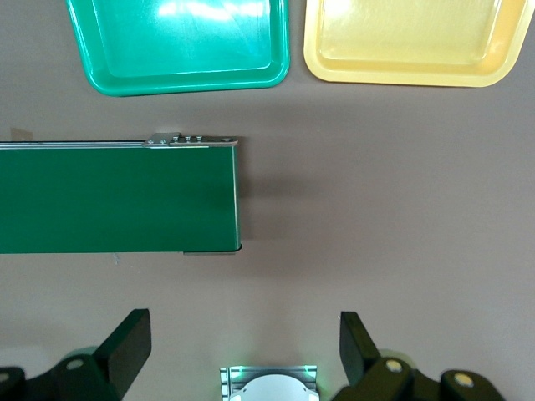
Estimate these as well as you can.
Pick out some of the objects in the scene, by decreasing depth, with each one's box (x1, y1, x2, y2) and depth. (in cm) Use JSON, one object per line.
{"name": "green plastic tray", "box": [0, 138, 241, 253], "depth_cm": 41.5}
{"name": "yellow plastic tray", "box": [304, 0, 535, 87], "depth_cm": 40.8}
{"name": "green plastic tray", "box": [66, 0, 289, 96], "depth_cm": 40.5}

